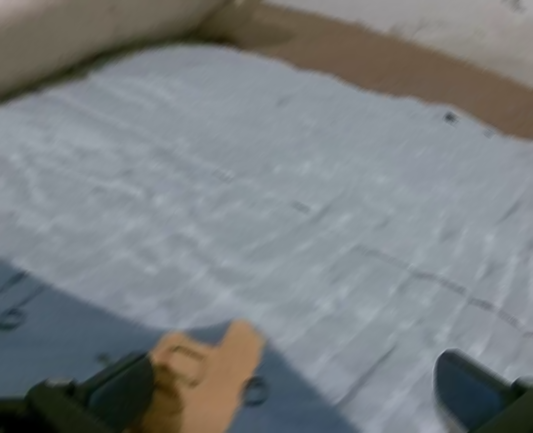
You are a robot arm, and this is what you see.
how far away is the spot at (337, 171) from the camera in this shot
34.0 centimetres
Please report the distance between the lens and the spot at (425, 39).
122.5 centimetres
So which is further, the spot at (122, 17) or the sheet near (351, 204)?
the spot at (122, 17)
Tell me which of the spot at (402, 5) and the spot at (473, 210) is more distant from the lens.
the spot at (402, 5)
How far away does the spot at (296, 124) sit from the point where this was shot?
40.8 centimetres
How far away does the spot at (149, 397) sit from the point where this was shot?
13.5 centimetres
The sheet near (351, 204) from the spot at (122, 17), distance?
41.9 centimetres
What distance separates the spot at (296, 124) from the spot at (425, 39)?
102.6 centimetres
